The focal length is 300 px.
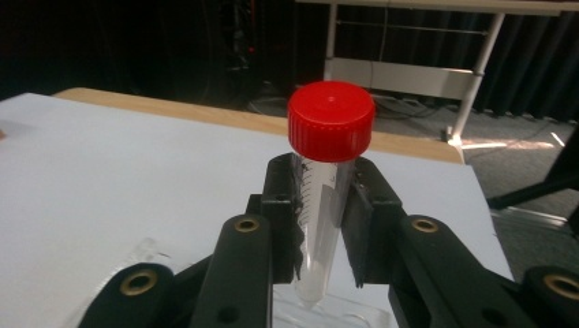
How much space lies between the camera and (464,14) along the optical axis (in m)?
1.64

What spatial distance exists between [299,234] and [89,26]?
5.644 feet

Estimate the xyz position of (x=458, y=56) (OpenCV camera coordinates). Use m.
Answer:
(1.013, -0.640, 1.767)

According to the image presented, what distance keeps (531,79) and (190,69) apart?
1.97 metres

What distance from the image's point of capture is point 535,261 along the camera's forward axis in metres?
1.02

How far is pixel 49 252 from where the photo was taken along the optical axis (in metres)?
0.27

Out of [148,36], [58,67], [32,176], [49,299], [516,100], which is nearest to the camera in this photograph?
[49,299]

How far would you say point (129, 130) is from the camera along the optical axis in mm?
462

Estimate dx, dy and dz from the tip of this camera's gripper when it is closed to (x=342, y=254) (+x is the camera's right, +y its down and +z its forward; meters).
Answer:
(0.039, 0.077, 0.157)

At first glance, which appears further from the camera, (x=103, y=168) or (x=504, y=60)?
(x=504, y=60)

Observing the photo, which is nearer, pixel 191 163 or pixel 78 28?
pixel 191 163

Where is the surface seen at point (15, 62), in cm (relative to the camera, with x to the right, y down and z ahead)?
(-106.0, -39.3, 114.5)

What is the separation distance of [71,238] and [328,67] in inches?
60.69

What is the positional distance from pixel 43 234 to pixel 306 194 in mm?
331

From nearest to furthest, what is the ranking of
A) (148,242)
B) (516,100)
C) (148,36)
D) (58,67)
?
(148,242) → (58,67) → (148,36) → (516,100)

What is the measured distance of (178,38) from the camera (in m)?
1.45

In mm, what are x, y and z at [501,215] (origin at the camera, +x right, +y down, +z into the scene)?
(865, 210, 1197)

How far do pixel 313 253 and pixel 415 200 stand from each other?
28.1 cm

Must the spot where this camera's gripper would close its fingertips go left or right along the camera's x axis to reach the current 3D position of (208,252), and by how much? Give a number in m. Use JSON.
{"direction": "left", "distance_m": 0.083}

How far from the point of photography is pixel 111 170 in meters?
0.38

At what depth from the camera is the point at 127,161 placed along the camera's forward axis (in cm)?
39.2

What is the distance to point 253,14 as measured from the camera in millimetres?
1962

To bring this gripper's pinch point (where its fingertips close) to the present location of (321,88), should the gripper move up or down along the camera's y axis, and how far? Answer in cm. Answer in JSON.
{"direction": "up", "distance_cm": 2.3}

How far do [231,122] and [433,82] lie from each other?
1.37m

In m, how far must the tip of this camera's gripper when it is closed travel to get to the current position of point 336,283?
0.17

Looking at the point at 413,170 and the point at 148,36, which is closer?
the point at 413,170

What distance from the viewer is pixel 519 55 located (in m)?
1.70
